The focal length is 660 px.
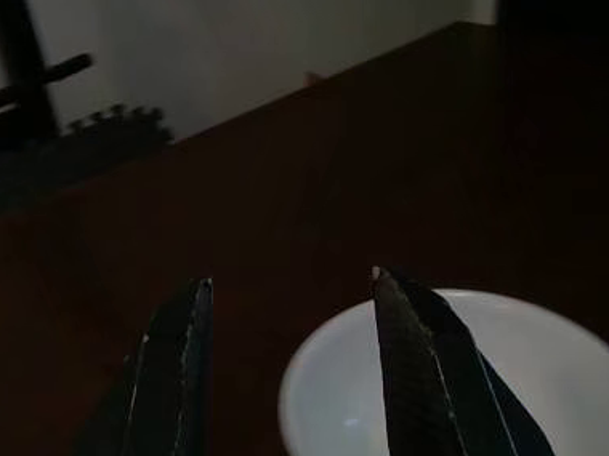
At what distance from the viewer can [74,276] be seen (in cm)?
44.0

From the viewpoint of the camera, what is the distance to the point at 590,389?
0.932 ft

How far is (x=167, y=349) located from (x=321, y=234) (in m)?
0.374

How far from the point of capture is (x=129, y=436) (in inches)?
2.78

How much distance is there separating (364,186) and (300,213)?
5.9cm

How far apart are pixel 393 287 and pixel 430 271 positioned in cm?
31.1

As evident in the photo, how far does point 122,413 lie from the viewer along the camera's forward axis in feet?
0.244

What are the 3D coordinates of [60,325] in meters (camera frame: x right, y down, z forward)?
(-0.152, 0.061, 0.394)

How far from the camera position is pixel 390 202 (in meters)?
0.484

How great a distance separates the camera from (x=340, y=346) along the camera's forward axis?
0.307 m

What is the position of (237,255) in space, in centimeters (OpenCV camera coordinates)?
(-4.6, 1.8, 44.2)

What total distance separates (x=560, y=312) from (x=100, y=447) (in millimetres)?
335

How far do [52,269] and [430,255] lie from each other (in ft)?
0.850

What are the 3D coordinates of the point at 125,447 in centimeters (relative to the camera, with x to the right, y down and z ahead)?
(-1.9, 2.4, 6.9)

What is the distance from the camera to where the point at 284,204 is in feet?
1.628

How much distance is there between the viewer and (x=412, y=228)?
45.1cm

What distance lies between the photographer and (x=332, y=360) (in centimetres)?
30.1

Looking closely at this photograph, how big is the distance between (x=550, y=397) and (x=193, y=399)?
25.0cm
